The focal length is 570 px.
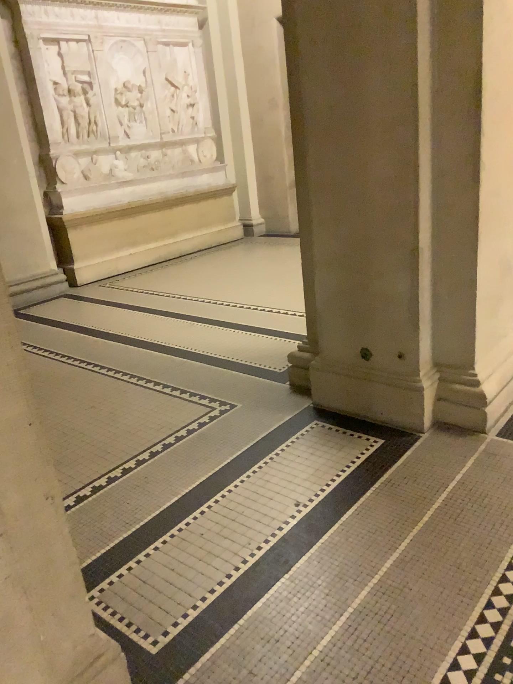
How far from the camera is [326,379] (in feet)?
9.29

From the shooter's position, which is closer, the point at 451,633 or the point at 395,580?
the point at 451,633

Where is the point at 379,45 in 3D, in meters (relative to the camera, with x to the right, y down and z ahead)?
(0.48, -1.12, 2.20)

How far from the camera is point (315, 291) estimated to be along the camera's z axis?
9.22 feet

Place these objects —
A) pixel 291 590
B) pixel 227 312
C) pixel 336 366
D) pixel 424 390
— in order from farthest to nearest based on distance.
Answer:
pixel 227 312, pixel 336 366, pixel 424 390, pixel 291 590

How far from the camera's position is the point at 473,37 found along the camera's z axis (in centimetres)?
219

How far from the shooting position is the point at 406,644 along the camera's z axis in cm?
155

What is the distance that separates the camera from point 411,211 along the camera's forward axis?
234cm

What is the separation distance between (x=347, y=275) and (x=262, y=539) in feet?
4.11

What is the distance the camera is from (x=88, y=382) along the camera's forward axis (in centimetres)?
359

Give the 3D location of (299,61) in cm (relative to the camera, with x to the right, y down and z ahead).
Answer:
(19, -118, 245)

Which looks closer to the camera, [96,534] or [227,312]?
[96,534]

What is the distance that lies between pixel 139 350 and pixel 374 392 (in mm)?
1950

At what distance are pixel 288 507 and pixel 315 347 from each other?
0.96m

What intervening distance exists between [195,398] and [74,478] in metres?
0.87

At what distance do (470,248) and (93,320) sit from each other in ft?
10.8

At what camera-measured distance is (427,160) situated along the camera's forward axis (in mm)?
2338

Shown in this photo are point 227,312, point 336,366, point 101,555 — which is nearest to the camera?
point 101,555

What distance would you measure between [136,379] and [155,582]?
71.5 inches

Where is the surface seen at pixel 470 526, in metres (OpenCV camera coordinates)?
(0.75, 0.67, 1.96)

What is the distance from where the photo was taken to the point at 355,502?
7.09 ft

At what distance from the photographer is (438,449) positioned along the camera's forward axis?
245 cm

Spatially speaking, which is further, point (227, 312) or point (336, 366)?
point (227, 312)
